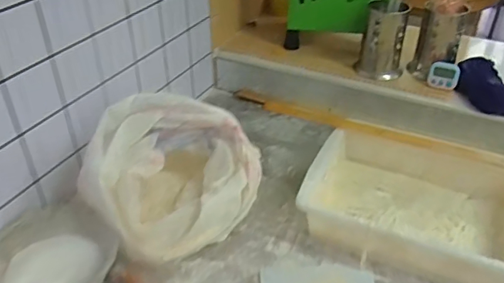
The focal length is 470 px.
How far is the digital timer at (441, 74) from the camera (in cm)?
108.4
